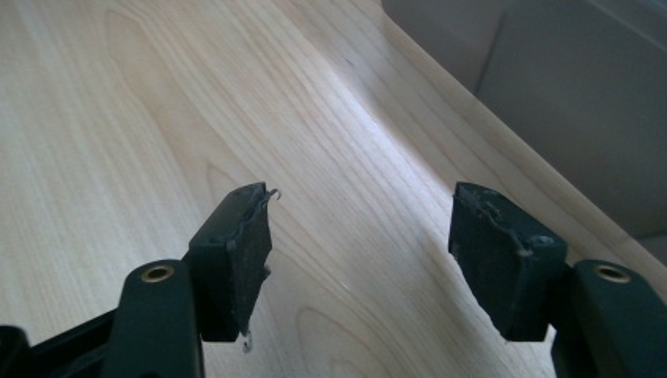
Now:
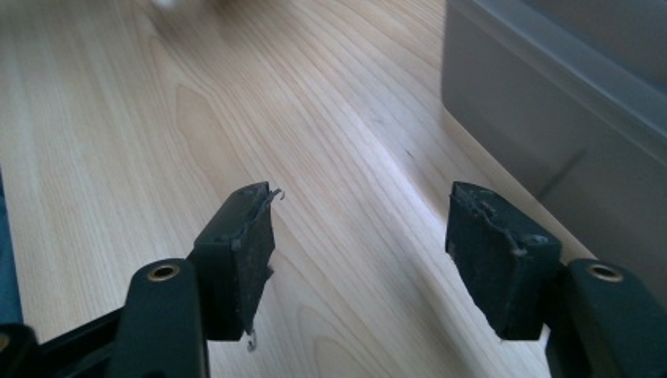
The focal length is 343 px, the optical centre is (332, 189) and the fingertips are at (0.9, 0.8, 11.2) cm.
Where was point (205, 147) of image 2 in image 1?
[139, 72]
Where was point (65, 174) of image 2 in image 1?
out of view
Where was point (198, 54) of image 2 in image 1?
out of view
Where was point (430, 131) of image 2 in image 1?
[371, 39]
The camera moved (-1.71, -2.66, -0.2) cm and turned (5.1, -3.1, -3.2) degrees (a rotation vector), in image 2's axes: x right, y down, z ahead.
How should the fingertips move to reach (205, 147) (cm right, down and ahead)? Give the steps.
Same point in image 1: (139, 72)
Lens distortion: small
With the camera's turn undone = (139, 72) rotated by (-5.1, 3.1, 3.2) degrees = (173, 98)
Parallax in y = 98 - 147 = -49 px
Pixels from centre = 98 - 189 = -91 px
Depth = (focal length * move down - pixels from centre * move ahead) / parallax = (343 * (-2.66) - (-91) * (-0.2)) / (-49) = (-912.38 - 18.2) / (-49) = -930.58 / (-49) = 19.0 cm
Right of the camera = (x - centre x) * depth / focal length = (205 - 332) * 19.0 / 343 = -7.0 cm
Down from the camera = (y - centre y) * depth / focal length = (147 - 189) * 19.0 / 343 = -2.3 cm
Offset = (right, down, depth) - fingertips = (-7.0, -2.3, 19.0) - (0.9, 0.8, 11.2) = (-7.9, -3.1, 7.8) cm
Between the fingers? no
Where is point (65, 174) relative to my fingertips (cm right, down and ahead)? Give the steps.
Same point in image 1: out of view, so can't triangulate
Depth ~ 20.6 cm
Right of the camera ~ -16.2 cm
Down from the camera ~ -1.0 cm
Offset = (right, down, depth) - fingertips = (-16.2, -1.0, 20.6) - (0.9, 0.8, 11.2) = (-17.1, -1.8, 9.4) cm
Between the fingers? no
